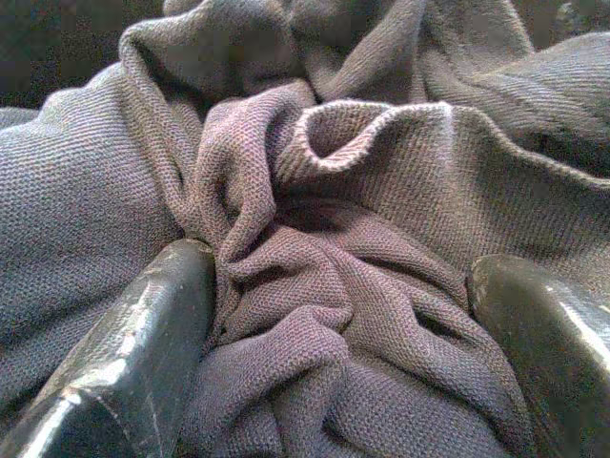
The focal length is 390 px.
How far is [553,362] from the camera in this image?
0.07m

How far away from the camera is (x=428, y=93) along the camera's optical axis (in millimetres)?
107

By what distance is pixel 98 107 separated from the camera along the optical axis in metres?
0.09

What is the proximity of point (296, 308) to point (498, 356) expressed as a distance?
1.72 inches

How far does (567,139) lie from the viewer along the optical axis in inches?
3.69

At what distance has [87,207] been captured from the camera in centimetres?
8.7

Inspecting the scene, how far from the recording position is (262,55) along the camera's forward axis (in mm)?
99

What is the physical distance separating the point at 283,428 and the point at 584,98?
0.10m

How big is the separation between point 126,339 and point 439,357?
56mm

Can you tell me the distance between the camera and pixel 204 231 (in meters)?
0.09

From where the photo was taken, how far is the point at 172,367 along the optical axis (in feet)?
0.22

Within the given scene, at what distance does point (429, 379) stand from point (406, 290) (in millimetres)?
20

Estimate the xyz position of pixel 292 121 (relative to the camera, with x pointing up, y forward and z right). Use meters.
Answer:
(0.026, 0.090, -0.004)

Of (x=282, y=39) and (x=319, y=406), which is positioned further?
(x=282, y=39)

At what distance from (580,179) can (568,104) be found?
1.9 cm

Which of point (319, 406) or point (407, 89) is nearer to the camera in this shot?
point (319, 406)

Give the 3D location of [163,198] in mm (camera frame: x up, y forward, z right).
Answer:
(8, 97, -36)

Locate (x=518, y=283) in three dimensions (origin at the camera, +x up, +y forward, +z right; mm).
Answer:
(-11, 80, 44)

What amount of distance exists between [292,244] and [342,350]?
2.6 cm

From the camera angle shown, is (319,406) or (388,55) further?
(388,55)

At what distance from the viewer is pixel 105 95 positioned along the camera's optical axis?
96 mm
